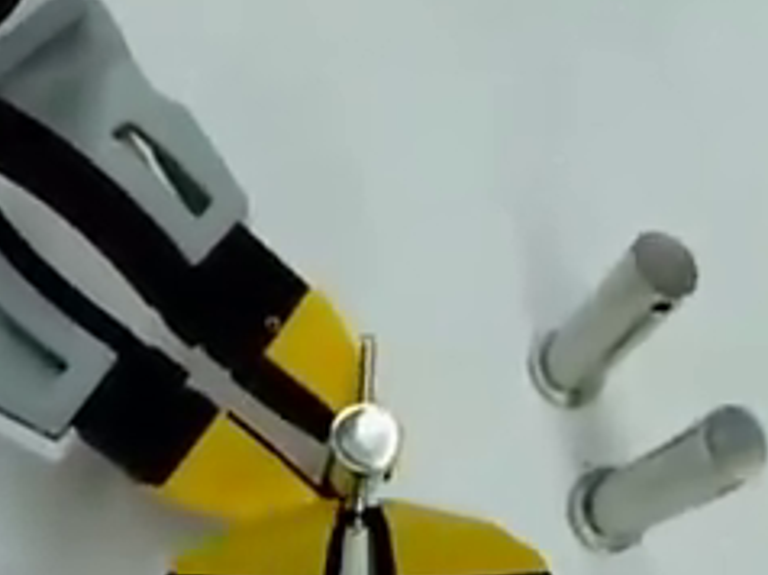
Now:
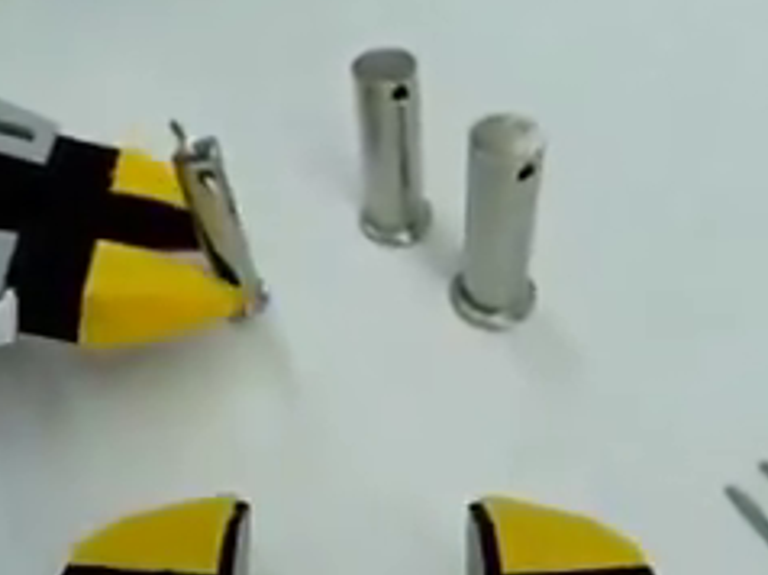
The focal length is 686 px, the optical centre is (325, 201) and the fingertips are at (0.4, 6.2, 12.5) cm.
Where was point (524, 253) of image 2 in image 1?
[659, 520]
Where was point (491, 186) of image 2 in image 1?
[683, 469]
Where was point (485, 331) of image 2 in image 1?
[582, 545]
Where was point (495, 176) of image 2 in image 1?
[694, 465]
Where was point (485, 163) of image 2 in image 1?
[695, 447]
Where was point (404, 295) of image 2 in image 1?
[534, 462]
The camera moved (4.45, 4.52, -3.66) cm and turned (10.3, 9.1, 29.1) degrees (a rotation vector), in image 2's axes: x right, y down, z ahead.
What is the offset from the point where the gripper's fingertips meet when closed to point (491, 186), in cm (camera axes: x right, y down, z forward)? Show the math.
Same point in image 1: (683, 469)
Lens distortion: significant, but it mostly cancels in the depth
With the camera's turn undone = (683, 469) rotated by (-10.3, -9.1, -29.1) degrees = (685, 403)
Disparity in y = 403 - 186 = 217 px
Pixels from centre = 403 - 201 = 202 px
Depth = (focal length * move down - pixels from centre * move ahead) / disparity = (686 * 4.52 - 202 * (-3.66)) / 217 = (3100.72 - (-739.32)) / 217 = 3840.04 / 217 = 17.7 cm
Right of the camera = (x - centre x) * depth / focal length = (491 - 325) * 17.7 / 686 = 4.3 cm
Down from the camera = (y - centre y) * depth / focal length = (186 - 201) * 17.7 / 686 = -0.4 cm
From the fingertips = (right, down, depth) - fingertips = (4.3, -0.4, 17.7) - (0.4, 6.2, 12.5) = (3.9, -6.6, 5.2) cm
Between the fingers? no
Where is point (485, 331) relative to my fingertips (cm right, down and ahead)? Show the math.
Same point in image 1: (582, 545)
Lens distortion: too large to triangulate
Depth by eye: about 20.1 cm
Right of the camera: about 4.9 cm
Down from the camera: about 3.9 cm
From the fingertips = (right, down, depth) - fingertips = (4.9, 3.9, 20.1) - (0.4, 6.2, 12.5) = (4.5, -2.3, 7.6) cm
Between the fingers? no
